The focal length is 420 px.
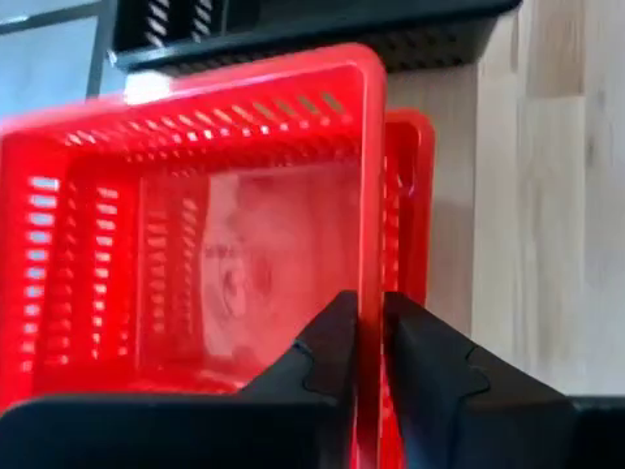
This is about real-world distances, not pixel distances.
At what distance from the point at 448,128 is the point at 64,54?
177.2 cm

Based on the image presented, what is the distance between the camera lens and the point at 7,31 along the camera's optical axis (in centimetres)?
175.2

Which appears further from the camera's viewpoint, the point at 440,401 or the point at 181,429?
the point at 440,401

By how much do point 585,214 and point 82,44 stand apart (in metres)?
1.786

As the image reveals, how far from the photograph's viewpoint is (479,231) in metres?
0.302

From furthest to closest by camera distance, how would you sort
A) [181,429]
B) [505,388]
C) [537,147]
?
[537,147] > [505,388] > [181,429]

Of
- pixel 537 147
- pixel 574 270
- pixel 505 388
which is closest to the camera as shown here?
pixel 505 388

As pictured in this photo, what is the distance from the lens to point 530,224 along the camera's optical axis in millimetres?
289

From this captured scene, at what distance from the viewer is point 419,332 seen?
7.9cm

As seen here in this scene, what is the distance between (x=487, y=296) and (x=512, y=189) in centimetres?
7.9

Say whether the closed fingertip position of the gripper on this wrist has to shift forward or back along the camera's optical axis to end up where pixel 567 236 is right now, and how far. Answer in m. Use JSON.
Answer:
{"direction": "forward", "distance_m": 0.169}

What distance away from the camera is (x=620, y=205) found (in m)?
0.268

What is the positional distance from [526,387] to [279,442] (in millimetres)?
43

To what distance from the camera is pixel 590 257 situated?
10.64 inches

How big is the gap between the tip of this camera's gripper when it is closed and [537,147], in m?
0.250

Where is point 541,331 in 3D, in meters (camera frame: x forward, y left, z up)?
(0.276, -0.156, -0.066)

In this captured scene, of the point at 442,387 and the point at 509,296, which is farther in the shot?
the point at 509,296

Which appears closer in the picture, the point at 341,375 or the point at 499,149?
the point at 341,375

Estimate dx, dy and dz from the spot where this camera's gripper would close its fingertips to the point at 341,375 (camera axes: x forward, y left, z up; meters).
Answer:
(-0.045, 0.013, -0.001)

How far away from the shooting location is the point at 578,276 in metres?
0.271

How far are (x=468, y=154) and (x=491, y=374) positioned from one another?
0.235 metres

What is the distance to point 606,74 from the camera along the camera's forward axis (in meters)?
0.283

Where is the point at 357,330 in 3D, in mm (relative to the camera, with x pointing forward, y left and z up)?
(89, -10, -20)

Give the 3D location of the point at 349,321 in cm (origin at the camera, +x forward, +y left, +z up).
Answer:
(8.5, -0.8, -1.7)

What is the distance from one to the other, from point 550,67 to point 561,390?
0.229m

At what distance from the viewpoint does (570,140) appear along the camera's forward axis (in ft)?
0.937

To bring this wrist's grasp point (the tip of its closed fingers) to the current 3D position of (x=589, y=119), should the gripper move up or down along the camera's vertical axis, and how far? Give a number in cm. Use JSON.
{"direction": "up", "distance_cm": 10.1}
